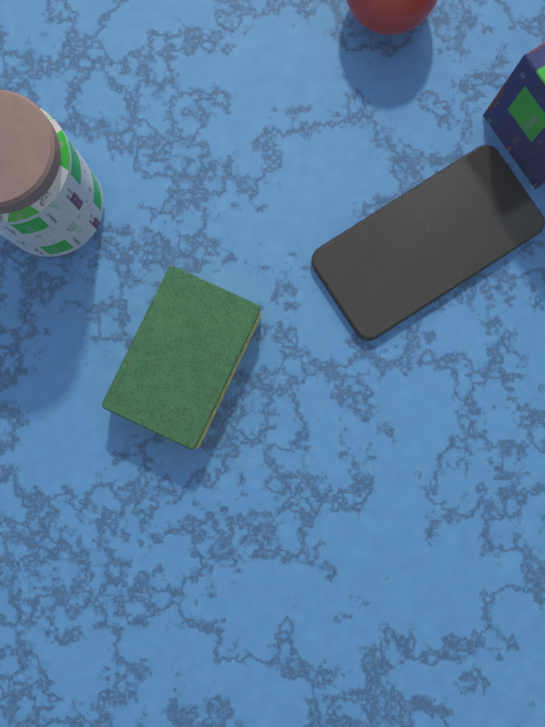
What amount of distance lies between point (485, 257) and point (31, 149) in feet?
1.017

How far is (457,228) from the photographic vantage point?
1.562ft

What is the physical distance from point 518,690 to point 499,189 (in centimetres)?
35.2

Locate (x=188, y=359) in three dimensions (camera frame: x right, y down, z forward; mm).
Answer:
(-57, -3, 448)

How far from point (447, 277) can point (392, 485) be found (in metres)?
0.154

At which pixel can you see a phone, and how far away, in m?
(427, 242), 0.475 m

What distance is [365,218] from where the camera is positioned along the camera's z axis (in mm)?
478

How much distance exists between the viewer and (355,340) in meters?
0.477

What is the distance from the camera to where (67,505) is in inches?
18.35

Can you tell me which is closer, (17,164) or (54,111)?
(17,164)

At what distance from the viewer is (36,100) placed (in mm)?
493

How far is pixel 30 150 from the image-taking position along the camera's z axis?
379mm

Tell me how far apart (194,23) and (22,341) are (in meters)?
0.271

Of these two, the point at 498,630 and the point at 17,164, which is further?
the point at 498,630

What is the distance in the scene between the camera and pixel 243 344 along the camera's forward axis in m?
0.449

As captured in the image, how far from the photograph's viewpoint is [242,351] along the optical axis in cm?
45.8

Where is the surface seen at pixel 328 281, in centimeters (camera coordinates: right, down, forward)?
(4.0, -5.9, 47.2)

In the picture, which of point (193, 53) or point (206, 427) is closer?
point (206, 427)
